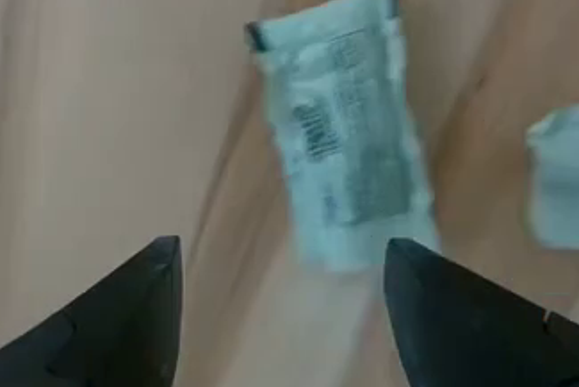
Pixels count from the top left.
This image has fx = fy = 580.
(1) What's the image-vertical offset of the pale green paper sachet @ (328, 49) from the gripper's line in the wrist camera?
A. up by 3.8 centimetres
B. down by 3.8 centimetres
Solution: A. up by 3.8 centimetres
(2) how much left or right till im lined up with the pale green paper sachet @ (328, 49)
Solution: Right by 0.9 centimetres.
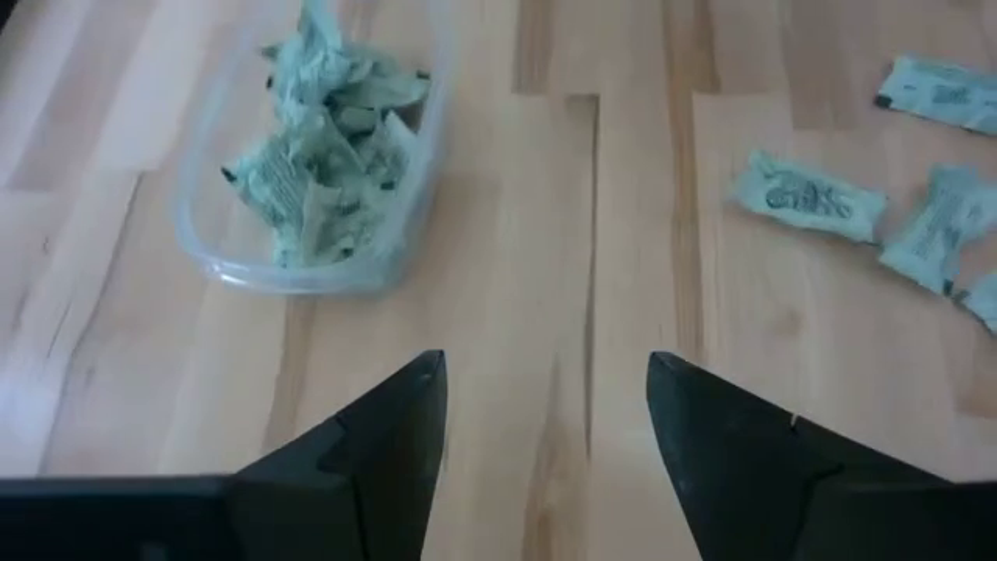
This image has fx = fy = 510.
(3) What's the image-vertical offset of the pale green paper sachet @ (784, 192) from the gripper's line in the wrist camera?
A. up by 2.0 centimetres
B. down by 2.0 centimetres
Solution: A. up by 2.0 centimetres
(4) how much left or right till im lined up with the pale green paper sachet @ (784, 192)
A. right by 10.8 centimetres
B. left by 10.8 centimetres
Solution: A. right by 10.8 centimetres
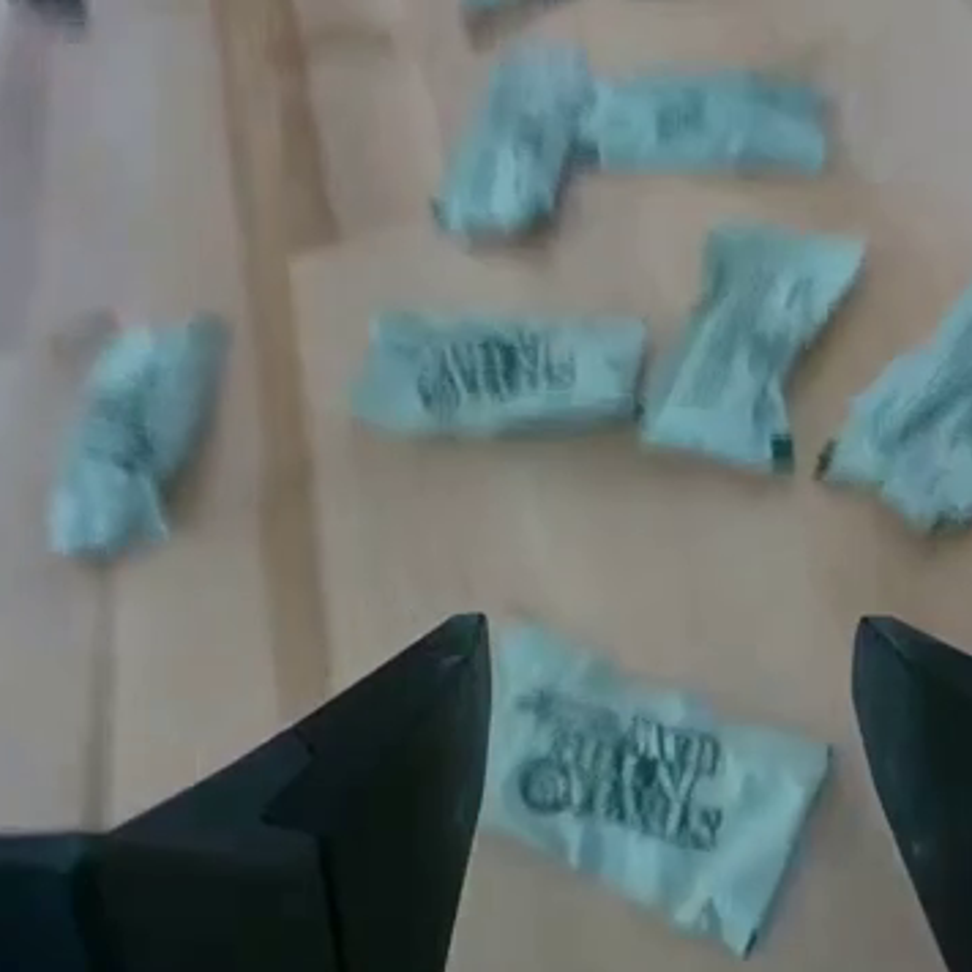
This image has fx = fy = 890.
(5) What's the image-vertical offset of the packet @ (779, 271) from the gripper's line in the wrist camera?
A. up by 3.7 centimetres
B. down by 3.7 centimetres
Solution: A. up by 3.7 centimetres
(6) how much left or right till im lined up with the packet @ (779, 271)
A. left by 2.7 centimetres
B. right by 2.7 centimetres
Solution: B. right by 2.7 centimetres
